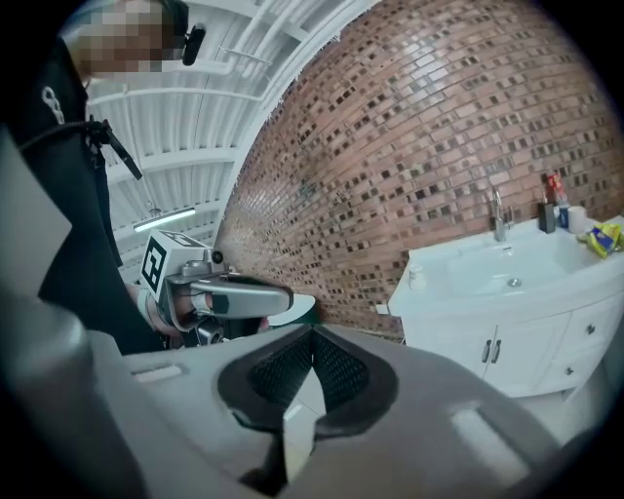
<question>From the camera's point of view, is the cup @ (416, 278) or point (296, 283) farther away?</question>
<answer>Point (296, 283).</answer>
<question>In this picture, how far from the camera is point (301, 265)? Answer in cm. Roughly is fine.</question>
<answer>159 cm.</answer>
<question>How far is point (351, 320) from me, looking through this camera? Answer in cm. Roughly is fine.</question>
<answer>135 cm.</answer>
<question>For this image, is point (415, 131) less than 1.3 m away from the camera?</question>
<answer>Yes.</answer>
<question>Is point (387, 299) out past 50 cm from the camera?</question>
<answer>Yes.</answer>
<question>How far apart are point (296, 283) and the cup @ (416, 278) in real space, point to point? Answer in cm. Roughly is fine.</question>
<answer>144 cm.</answer>
